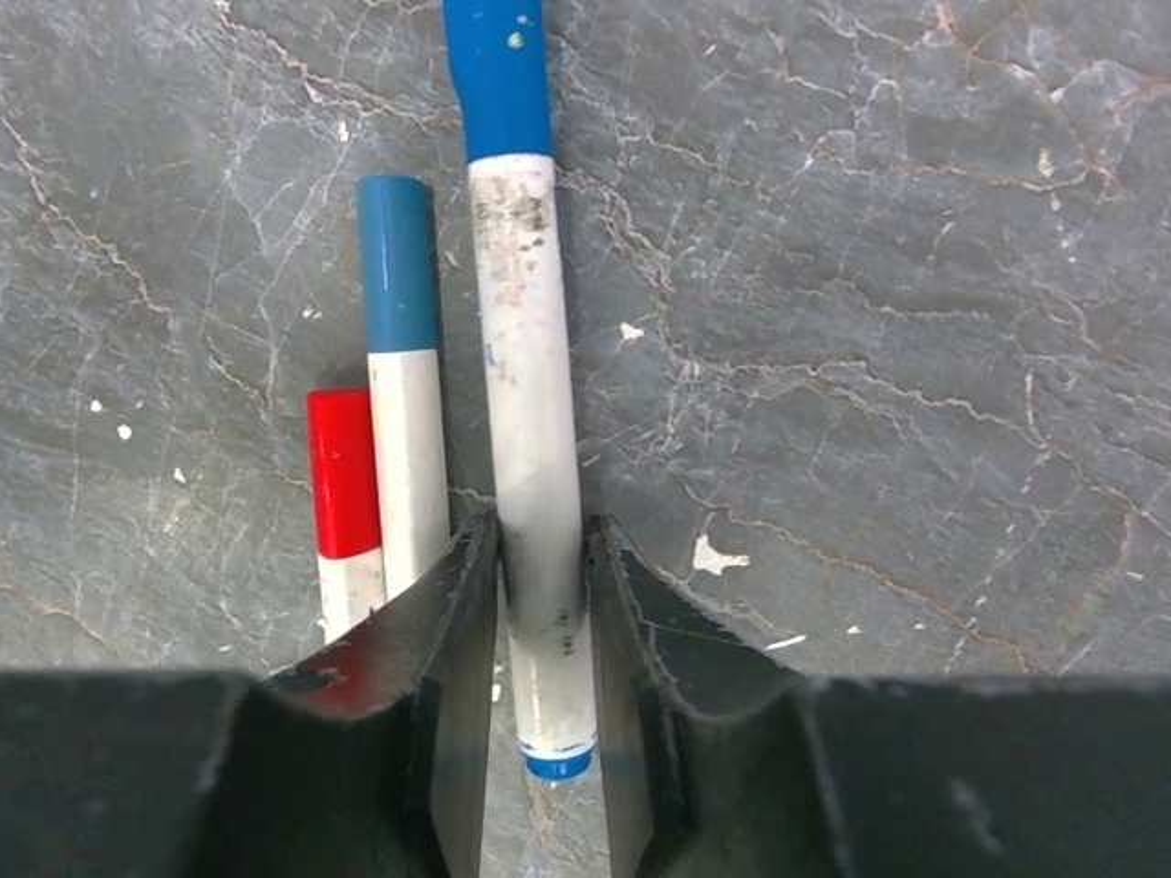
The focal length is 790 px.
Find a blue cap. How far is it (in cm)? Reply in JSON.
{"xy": [392, 196], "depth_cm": 13.7}
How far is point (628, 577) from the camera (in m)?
0.109
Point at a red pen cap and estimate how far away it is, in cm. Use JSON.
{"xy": [348, 531], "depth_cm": 14.5}
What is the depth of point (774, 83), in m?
0.139
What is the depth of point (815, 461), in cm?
14.9
